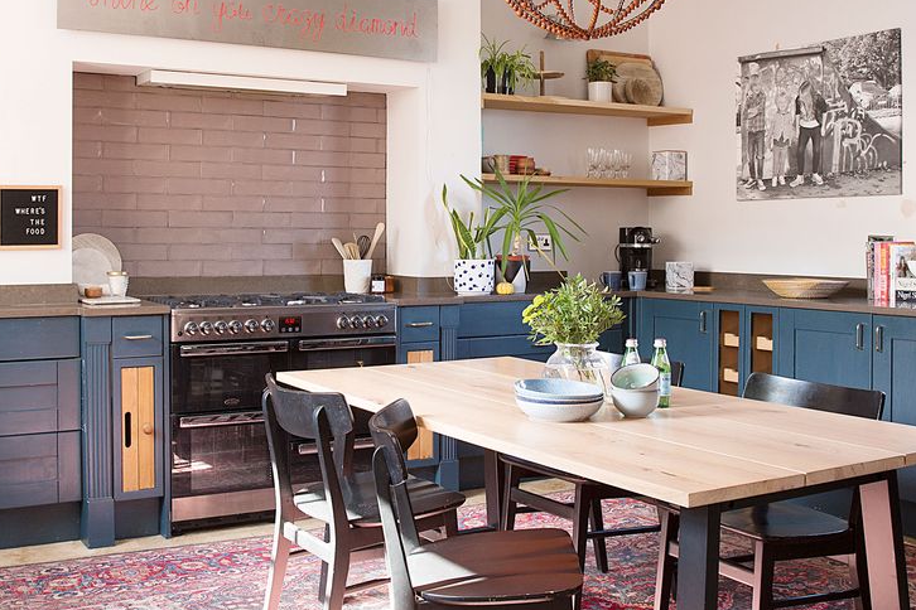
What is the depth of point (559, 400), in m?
2.910
